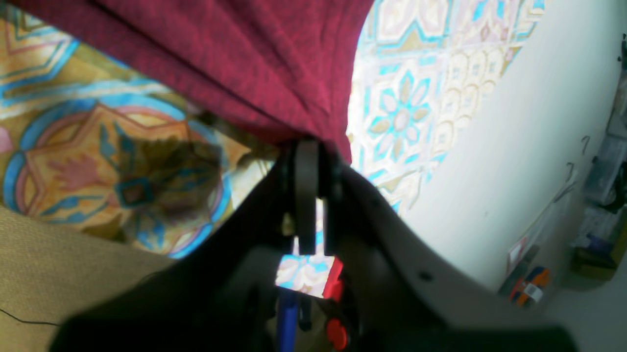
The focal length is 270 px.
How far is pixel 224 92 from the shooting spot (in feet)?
0.364

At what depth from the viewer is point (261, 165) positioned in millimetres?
158

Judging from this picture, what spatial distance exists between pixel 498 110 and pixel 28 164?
36.7cm

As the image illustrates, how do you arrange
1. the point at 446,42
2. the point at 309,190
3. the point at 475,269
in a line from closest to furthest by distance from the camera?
1. the point at 309,190
2. the point at 446,42
3. the point at 475,269

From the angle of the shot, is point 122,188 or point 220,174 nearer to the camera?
point 122,188

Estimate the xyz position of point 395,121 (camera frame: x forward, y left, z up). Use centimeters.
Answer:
(20.4, -6.2, 4.3)

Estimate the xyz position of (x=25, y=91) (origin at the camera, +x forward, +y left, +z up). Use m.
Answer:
(0.094, 0.103, 0.031)

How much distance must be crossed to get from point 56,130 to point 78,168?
0.017m

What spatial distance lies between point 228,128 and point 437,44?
0.545ft

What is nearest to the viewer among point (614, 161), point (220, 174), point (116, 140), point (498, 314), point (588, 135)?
point (498, 314)

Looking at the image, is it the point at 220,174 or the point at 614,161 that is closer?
the point at 220,174

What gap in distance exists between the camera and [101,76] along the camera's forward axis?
10.4 cm

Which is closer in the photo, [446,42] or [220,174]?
[220,174]

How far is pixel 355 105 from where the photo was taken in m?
0.178

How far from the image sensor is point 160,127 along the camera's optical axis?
0.122m

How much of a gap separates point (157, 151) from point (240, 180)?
4.5 centimetres

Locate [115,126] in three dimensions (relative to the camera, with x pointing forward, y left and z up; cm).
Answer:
(11.3, 8.4, 2.1)

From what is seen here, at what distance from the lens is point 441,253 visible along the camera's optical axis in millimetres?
338

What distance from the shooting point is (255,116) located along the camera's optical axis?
0.390 feet

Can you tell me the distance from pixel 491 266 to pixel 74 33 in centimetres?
60.3

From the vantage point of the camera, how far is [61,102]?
10.0 centimetres

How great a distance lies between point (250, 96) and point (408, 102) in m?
0.138

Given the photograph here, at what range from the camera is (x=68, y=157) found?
0.353 ft
